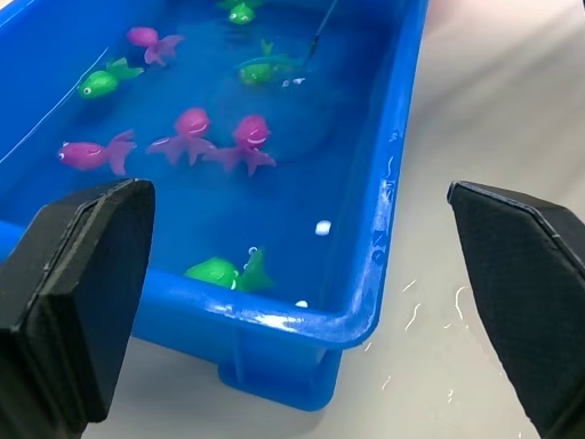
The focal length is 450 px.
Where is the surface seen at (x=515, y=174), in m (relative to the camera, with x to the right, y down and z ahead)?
(0.135, -0.027, 0.273)

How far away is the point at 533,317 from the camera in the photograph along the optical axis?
72 mm

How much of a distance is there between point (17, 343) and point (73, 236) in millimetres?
17

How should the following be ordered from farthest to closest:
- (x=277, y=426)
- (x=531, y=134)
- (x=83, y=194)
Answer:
(x=531, y=134) > (x=277, y=426) > (x=83, y=194)

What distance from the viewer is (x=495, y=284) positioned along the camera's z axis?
84 mm

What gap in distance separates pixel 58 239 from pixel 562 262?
0.07m

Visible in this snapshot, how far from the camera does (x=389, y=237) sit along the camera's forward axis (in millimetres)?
146

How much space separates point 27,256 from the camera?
6.0cm

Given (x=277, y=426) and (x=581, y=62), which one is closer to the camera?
(x=277, y=426)

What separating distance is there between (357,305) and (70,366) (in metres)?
0.08

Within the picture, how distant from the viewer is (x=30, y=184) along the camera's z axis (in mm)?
215

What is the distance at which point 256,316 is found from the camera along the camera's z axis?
122 millimetres

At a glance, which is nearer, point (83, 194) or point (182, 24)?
point (83, 194)

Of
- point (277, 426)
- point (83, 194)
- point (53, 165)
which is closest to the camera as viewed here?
point (83, 194)

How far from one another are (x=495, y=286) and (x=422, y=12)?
0.646ft

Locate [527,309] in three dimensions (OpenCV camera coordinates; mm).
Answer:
(38, 15, 73)

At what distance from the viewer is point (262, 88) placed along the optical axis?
272 mm

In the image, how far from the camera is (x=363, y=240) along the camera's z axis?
0.14 metres

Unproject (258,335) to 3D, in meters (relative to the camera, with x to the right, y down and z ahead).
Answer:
(-0.011, 0.037, 0.142)

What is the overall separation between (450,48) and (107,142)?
10.48 inches

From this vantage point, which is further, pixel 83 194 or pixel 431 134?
pixel 431 134

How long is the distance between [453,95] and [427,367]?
20.0 centimetres

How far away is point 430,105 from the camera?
0.987 ft
